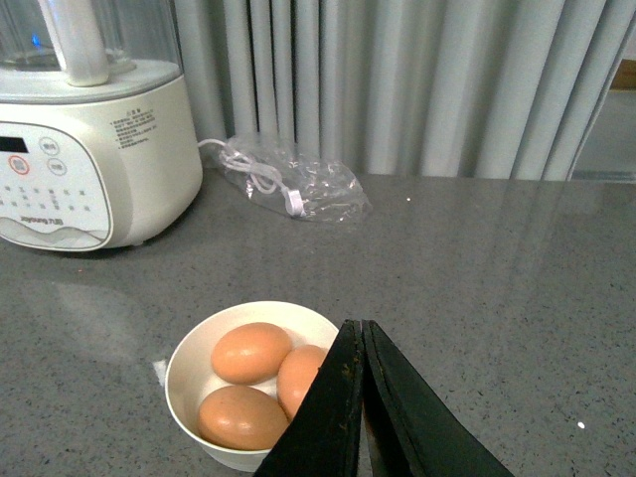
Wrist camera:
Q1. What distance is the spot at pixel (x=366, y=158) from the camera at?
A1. It's roughly 66.6 cm from the lens.

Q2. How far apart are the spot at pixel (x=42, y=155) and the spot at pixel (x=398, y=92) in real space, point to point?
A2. Roughly 46.1 cm.

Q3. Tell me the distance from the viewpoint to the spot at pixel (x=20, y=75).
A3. Estimated at 37.2 cm.

